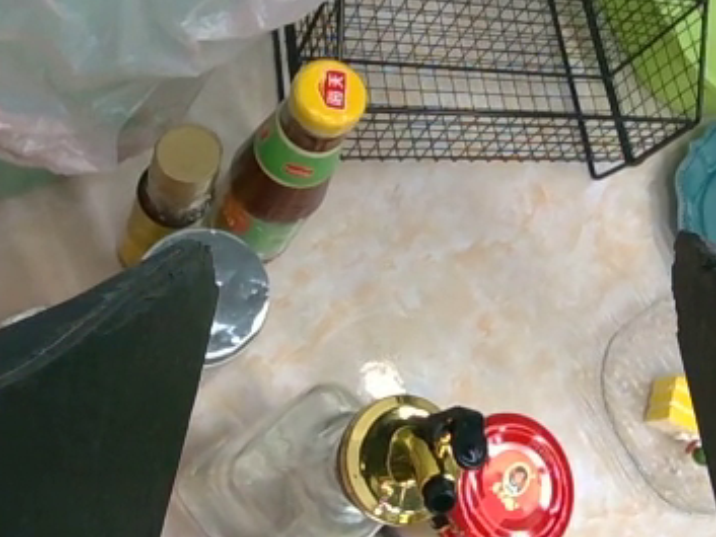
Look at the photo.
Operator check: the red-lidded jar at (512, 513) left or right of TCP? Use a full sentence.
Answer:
With respect to the fingers, the red-lidded jar at (512, 513) is located on the right.
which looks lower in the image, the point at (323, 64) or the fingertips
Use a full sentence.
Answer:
The fingertips are lower in the image.
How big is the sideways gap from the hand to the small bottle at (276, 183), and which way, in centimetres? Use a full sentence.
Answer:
I need to move sideways to line up with the small bottle at (276, 183), and the move is 7.9 cm to the left.
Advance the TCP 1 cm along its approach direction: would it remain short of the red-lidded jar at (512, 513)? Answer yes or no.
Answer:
Yes
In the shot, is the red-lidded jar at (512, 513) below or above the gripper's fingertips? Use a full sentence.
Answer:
The red-lidded jar at (512, 513) appears below the gripper's fingertips in the shot.
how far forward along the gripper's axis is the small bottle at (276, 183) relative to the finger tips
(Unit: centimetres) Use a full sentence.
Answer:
Along the tool axis, the small bottle at (276, 183) sits beyond the tool tip by 15.6 cm.
